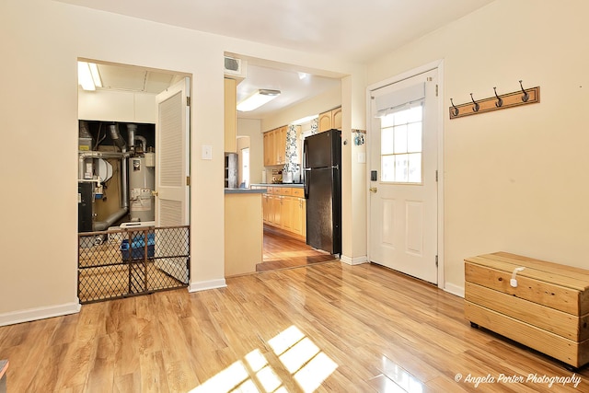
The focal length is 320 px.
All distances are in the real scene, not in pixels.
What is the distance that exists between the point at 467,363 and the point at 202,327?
1.64m

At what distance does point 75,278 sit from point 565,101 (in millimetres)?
3699

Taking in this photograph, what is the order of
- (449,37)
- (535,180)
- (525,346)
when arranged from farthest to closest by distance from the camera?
(449,37) > (535,180) > (525,346)

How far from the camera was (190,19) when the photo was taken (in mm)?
2730

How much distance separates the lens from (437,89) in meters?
3.00

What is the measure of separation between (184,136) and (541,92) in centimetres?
283

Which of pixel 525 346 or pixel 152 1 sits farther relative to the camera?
pixel 152 1

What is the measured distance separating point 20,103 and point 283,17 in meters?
2.09

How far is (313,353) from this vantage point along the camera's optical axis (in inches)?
73.4

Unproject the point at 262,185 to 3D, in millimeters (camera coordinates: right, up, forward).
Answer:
(-665, 231, 6785)

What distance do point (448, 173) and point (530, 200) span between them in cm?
71

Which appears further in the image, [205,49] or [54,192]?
[205,49]

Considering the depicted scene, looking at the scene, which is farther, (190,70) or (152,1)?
(190,70)

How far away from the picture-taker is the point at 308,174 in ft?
15.1

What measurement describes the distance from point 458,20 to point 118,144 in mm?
5171

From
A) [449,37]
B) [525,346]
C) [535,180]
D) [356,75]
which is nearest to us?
[525,346]

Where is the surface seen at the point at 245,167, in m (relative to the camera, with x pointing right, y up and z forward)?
(-1.21, 0.73, 7.98)

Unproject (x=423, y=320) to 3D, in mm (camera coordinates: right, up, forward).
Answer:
(918, -882, 2301)

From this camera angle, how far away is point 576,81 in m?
2.06

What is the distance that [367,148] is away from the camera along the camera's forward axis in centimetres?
387

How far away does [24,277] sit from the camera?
2.34 m

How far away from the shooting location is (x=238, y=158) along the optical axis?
26.9 ft

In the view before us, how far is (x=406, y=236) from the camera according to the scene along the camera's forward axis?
3381 mm
